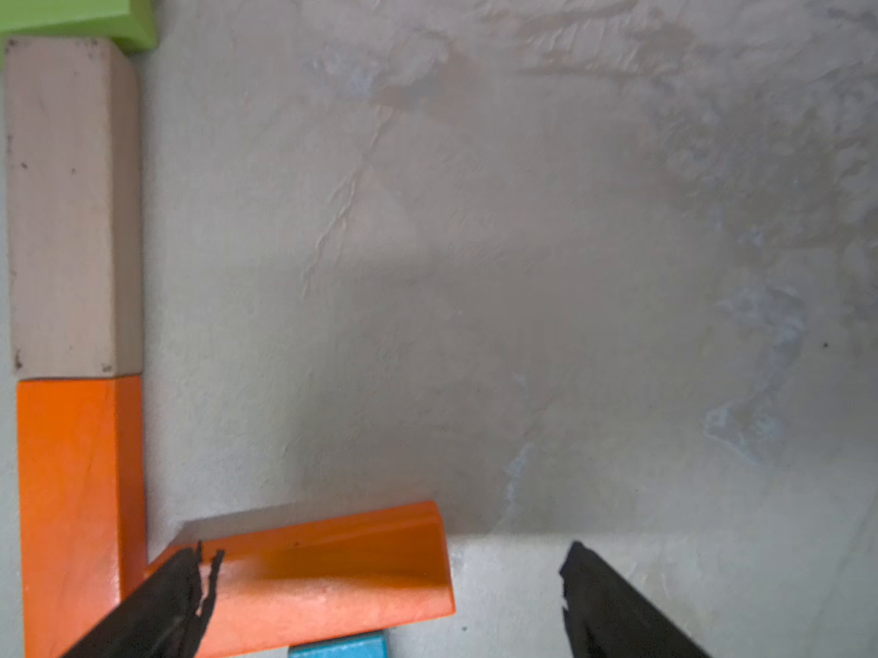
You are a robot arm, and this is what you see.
Question: Is the tool tip closer to the tan wooden block @ (71, 80) or the orange block @ (78, 418)?
Answer: the orange block

